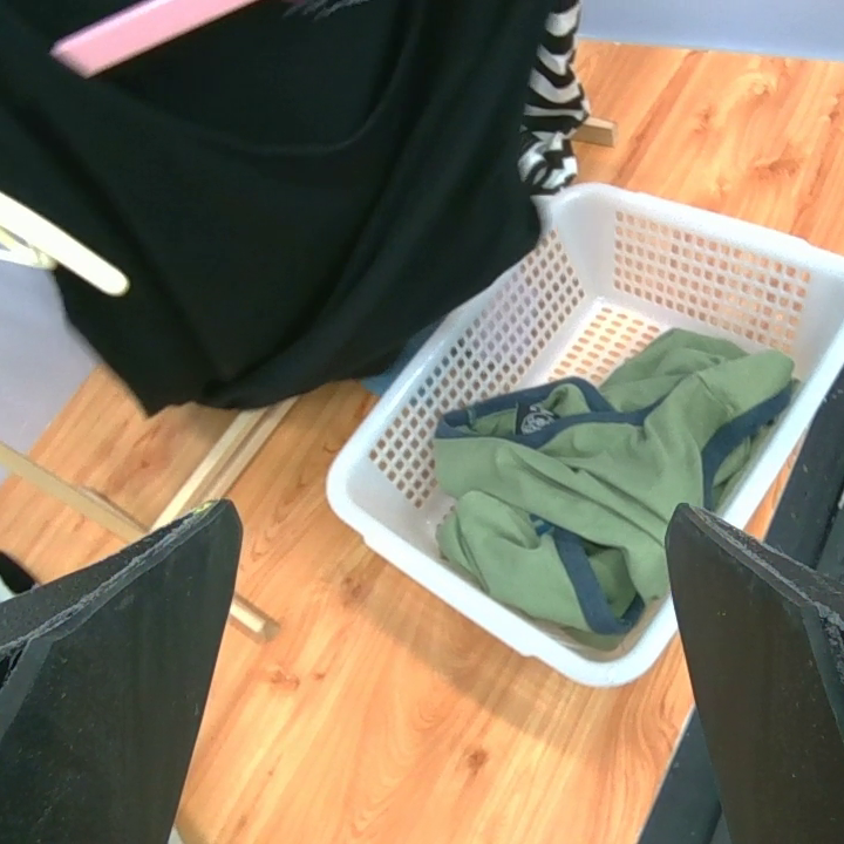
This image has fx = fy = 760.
- gap fingertips the black cloth at [375, 95]: 34.9 centimetres.
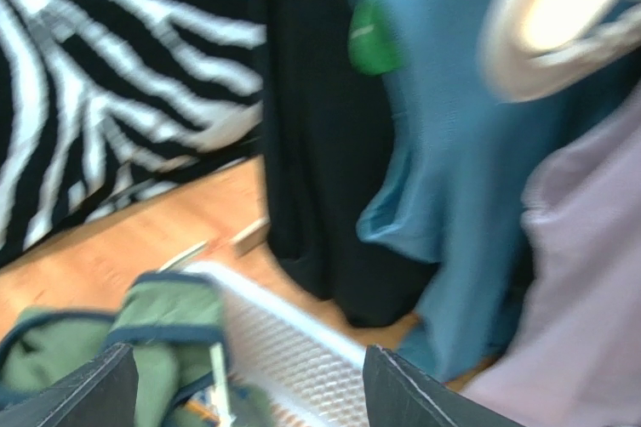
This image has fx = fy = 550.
- gap fingertips the perforated white plastic basket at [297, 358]: 38.2 centimetres.
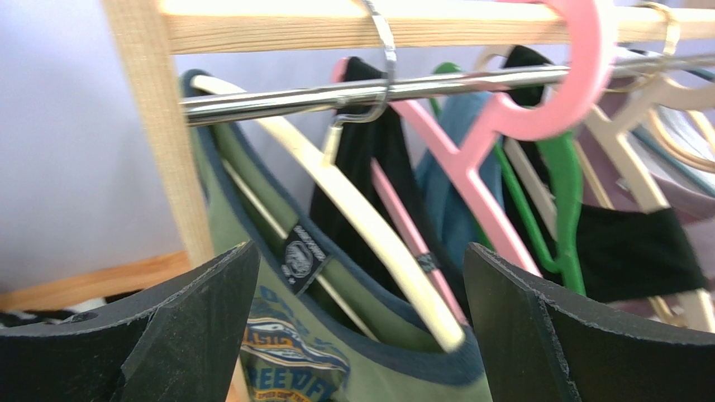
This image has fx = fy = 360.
- gap fingertips the wooden slat at [214, 25]: 9.4 centimetres.
